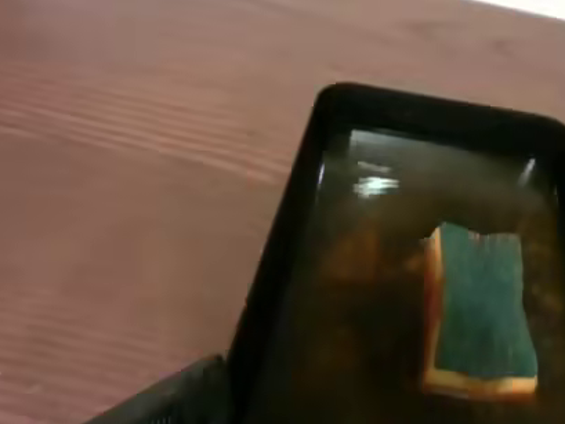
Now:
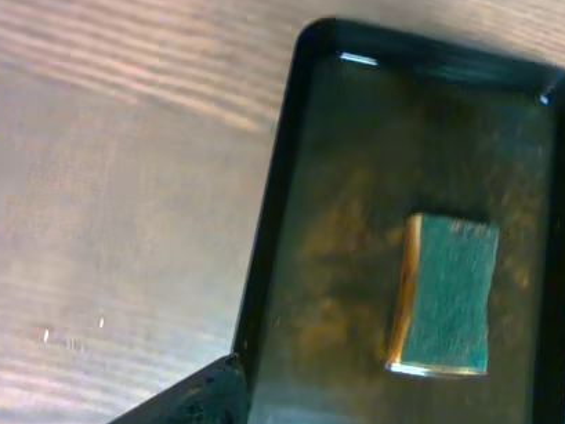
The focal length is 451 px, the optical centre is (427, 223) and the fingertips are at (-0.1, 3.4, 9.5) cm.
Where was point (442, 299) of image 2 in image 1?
[473, 304]
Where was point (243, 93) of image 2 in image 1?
[263, 156]
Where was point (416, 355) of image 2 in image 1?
[452, 358]
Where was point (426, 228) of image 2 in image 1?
[445, 234]
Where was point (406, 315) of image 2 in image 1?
[435, 324]
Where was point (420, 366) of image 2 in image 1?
[459, 371]
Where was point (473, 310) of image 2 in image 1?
[508, 312]
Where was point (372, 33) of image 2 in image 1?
[383, 99]
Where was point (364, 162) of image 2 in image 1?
[377, 204]
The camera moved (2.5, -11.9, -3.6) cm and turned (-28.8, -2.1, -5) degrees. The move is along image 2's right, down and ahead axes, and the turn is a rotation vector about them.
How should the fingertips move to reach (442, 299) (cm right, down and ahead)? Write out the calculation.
In image 1: (473, 304)
Lens distortion: small
Corrected for the turn = (473, 304) rotated by (28.8, 2.1, 5) degrees = (495, 76)
Disparity in y = 76 − 299 = -223 px
Pixels from centre = 76 − 223 = -147 px
Depth = (focal length × move down − pixels from centre × move ahead) ÷ disparity = (451 × (-11.9) − (-147) × (-3.6)) ÷ (-223) = (-5366.9 − 529.2) ÷ (-223) = -5896.1 ÷ (-223) = 26.4 cm
Right of the camera = (x − centre x) × depth ÷ focal length = (442 − 427) × 26.4 ÷ 451 = 0.9 cm
Down from the camera = (y − centre y) × depth ÷ focal length = (299 − 223) × 26.4 ÷ 451 = 4.4 cm
From the fingertips = (right, down, depth) − fingertips = (0.9, 4.4, 26.4) − (-0.1, 3.4, 9.5) = (1.0, 1.0, 16.9) cm
Between the fingers? no
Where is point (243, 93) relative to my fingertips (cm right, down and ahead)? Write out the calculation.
In image 1: (263, 156)
Lens distortion: small
Corrected for the turn = (263, 156) rotated by (28.8, 2.1, 5) degrees = (263, -135)
Disparity in y = -135 − 93 = -228 px
Pixels from centre = -135 − 223 = -358 px
Depth = (focal length × move down − pixels from centre × move ahead) ÷ disparity = (451 × (-11.9) − (-358) × (-3.6)) ÷ (-228) = (-5366.9 − 1288.8) ÷ (-228) = -6655.7 ÷ (-228) = 29.2 cm
Right of the camera = (x − centre x) × depth ÷ focal length = (243 − 427) × 29.2 ÷ 451 = -11.9 cm
Down from the camera = (y − centre y) × depth ÷ focal length = (93 − 223) × 29.2 ÷ 451 = -8.4 cm
From the fingertips = (right, down, depth) − fingertips = (-11.9, -8.4, 29.2) − (-0.1, 3.4, 9.5) = (-11.8, -11.8, 19.7) cm
Between the fingers? no
